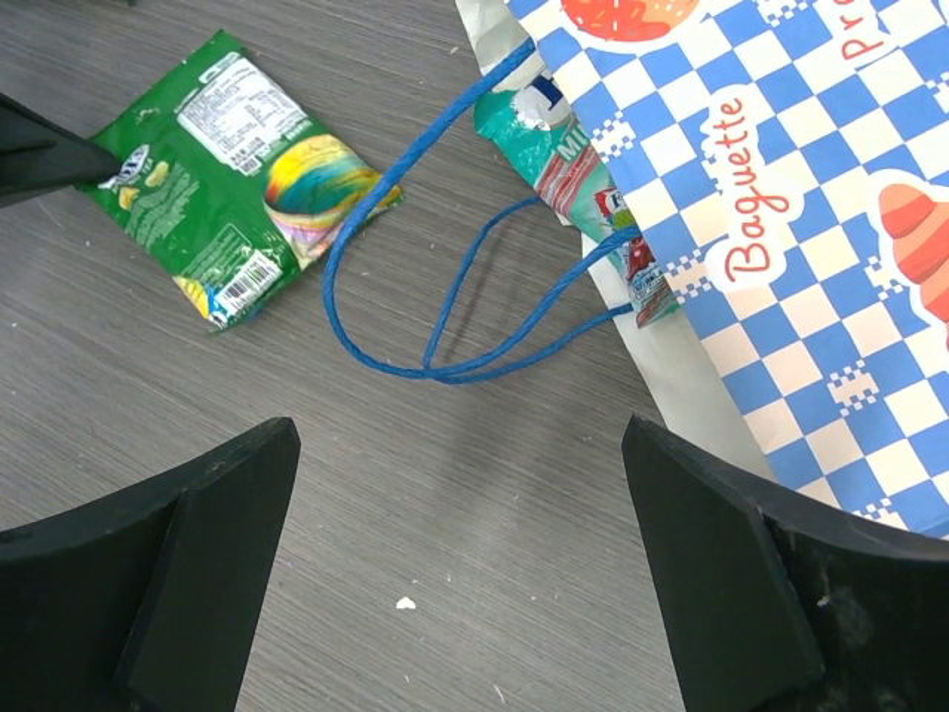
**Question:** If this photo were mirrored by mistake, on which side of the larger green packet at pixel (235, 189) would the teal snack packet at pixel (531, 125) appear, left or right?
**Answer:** Left

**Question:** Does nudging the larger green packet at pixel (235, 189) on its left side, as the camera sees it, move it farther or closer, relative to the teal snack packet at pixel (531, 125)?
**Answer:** Closer

